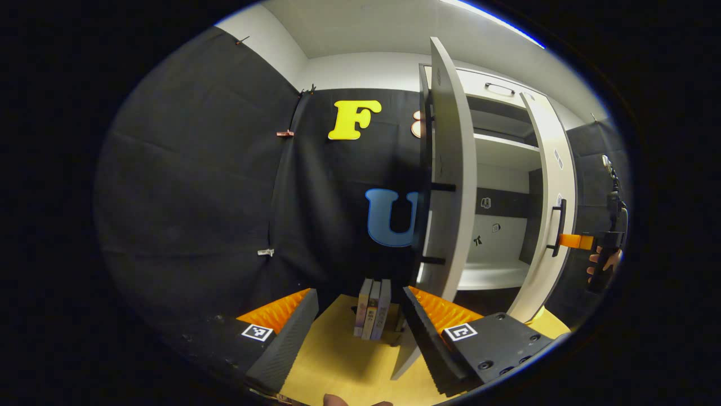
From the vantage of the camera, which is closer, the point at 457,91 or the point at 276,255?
the point at 457,91

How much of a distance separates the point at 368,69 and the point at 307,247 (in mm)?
1488

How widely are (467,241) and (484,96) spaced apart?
1.746ft

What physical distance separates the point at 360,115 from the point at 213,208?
95.6 centimetres

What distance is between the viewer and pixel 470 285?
1.211 ft

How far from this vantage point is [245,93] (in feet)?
1.770

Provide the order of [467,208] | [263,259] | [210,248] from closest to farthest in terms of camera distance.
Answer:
[467,208], [210,248], [263,259]

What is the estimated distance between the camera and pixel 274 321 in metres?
0.081

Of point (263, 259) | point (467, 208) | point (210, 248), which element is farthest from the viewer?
point (263, 259)

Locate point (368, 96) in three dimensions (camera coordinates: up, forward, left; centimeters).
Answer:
(81.0, 98.0, -5.5)

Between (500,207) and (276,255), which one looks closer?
(500,207)

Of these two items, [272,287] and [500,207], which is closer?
[500,207]

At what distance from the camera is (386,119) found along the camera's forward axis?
3.108ft

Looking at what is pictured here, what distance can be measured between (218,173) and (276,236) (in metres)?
0.500

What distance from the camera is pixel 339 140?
38.23 inches

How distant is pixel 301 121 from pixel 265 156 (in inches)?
15.29

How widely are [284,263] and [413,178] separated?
88.0 centimetres

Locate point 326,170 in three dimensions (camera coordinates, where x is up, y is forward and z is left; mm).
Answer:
(220, 965, 183)

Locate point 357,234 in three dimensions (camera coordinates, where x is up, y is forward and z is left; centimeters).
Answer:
(-17.3, 93.0, 0.9)

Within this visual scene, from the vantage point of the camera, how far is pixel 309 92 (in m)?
1.024

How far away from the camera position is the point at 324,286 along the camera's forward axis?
0.937 meters

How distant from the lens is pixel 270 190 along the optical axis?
85.2 centimetres

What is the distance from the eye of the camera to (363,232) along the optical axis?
927mm
